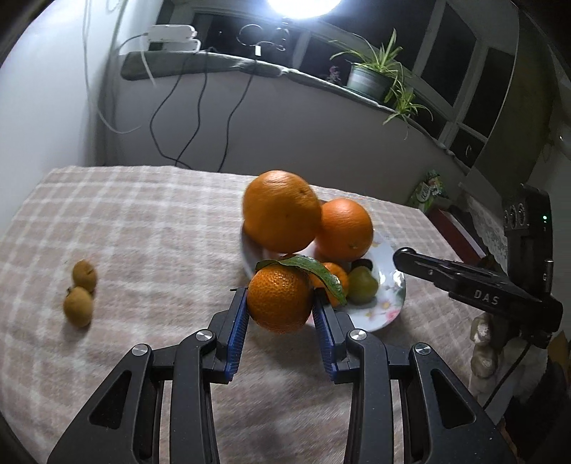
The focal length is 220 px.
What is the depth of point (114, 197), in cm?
21.1
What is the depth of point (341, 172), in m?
0.698
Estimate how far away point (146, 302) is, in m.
0.145
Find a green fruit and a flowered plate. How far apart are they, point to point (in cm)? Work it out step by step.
Green fruit: pixel (364, 286), depth ≈ 18.5 cm
Flowered plate: pixel (391, 307), depth ≈ 17.6 cm
Gap in the image plane ≈ 3.3 cm
Depth gap = 18.5 - 17.6 = 0.9 cm
Distance = √(gap in the image plane² + depth gap²) = √(3.3² + 0.9²) = 3.4 cm
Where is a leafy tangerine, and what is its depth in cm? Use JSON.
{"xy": [279, 302], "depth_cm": 10.3}
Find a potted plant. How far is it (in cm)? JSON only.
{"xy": [375, 77], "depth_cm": 51.2}
